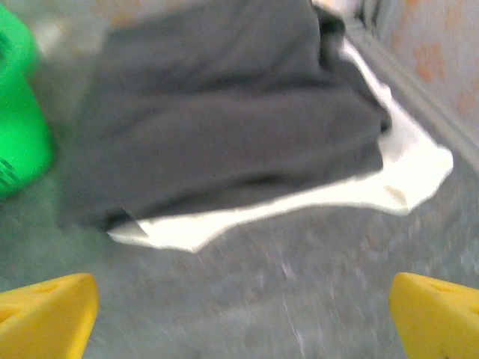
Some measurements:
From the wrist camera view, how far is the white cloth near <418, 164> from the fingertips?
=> That's about 17.5 cm.
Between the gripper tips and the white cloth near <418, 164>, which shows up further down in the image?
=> The gripper tips are further down in the image.
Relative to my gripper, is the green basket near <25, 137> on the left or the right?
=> Left, as far as I can tell.
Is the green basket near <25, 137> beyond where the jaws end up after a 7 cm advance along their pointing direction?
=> Yes
